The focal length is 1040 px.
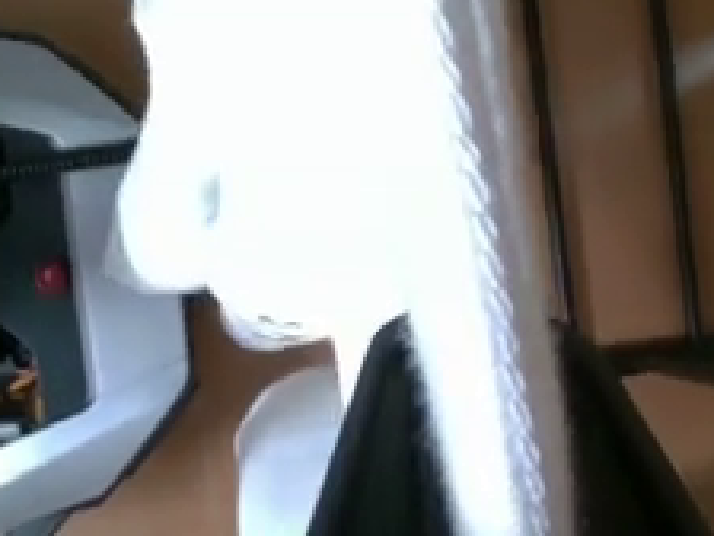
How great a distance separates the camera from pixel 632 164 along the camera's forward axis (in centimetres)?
132.0

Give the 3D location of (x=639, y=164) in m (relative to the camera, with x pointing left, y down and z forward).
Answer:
(-0.363, -0.129, 1.321)

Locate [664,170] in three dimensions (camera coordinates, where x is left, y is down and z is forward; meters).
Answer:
(-0.397, -0.122, 1.324)

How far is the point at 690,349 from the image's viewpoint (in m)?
1.297

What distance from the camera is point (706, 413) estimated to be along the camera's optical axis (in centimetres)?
132.2

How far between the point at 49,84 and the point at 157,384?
0.995 ft

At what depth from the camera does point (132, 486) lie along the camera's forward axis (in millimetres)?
1275

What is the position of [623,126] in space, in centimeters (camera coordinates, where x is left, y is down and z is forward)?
(-34.1, -17.7, 132.0)

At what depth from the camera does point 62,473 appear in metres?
1.024

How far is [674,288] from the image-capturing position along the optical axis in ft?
4.330

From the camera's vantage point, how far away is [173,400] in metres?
1.036

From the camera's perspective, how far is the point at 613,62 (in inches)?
51.99

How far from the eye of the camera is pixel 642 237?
131.9 cm
